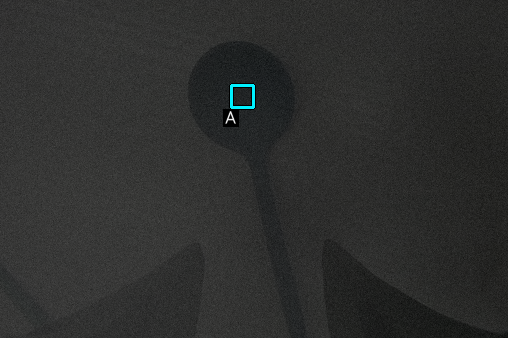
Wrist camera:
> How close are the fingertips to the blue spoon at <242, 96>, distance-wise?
5.9 cm.
